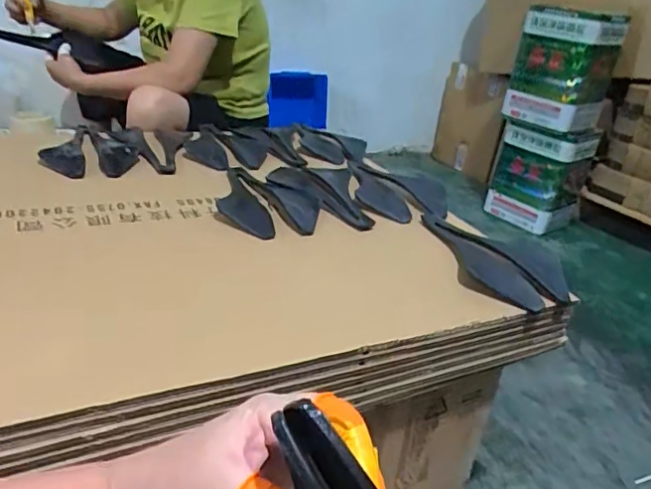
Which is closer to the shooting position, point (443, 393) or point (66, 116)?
point (443, 393)

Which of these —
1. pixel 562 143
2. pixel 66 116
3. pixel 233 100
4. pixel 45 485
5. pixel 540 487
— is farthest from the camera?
pixel 562 143

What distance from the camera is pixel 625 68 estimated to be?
5.731ft

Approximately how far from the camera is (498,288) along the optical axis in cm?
65.3

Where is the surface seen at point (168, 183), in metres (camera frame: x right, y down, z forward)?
(-0.232, -0.090, 0.814)

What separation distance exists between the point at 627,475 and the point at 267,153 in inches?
33.14

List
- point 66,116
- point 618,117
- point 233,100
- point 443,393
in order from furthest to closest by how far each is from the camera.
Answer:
point 618,117, point 66,116, point 233,100, point 443,393

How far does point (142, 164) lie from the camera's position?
0.87m

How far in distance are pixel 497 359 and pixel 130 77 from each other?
0.91 m

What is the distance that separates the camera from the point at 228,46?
120.3cm

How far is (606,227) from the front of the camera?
1840 mm

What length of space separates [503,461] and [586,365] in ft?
1.61

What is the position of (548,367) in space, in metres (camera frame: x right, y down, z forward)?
(0.505, 0.278, 1.249)

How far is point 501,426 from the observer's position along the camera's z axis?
1.02m

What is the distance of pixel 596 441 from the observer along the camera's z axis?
1.01 metres

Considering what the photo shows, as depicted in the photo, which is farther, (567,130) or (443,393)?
(567,130)

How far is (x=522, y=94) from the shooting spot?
167.7cm

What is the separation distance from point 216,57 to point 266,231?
0.62 m

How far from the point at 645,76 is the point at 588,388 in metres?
1.15

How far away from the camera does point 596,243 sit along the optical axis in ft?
5.99

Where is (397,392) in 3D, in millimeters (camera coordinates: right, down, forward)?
(76, 155, 580)

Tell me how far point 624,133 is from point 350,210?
1363mm

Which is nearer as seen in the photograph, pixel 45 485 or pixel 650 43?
pixel 45 485
